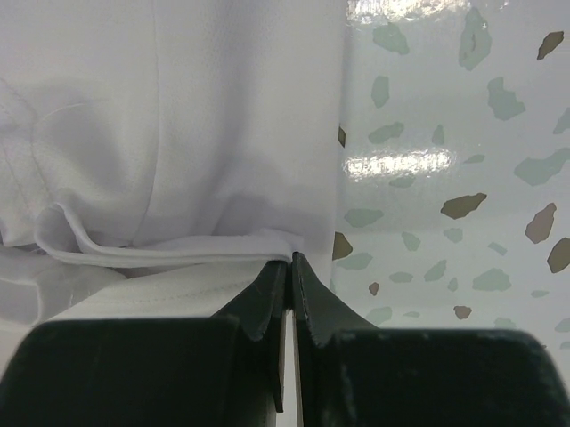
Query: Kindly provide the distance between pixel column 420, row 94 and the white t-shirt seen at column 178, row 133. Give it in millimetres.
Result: 93 millimetres
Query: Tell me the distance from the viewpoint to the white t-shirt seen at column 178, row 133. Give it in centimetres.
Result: 12.8 centimetres
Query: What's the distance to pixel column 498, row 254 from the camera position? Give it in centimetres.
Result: 16.9 centimetres
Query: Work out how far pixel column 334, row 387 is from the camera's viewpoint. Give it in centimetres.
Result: 3.6 centimetres
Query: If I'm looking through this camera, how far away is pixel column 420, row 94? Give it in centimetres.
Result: 13.4 centimetres
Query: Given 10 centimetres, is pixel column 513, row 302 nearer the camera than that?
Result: no
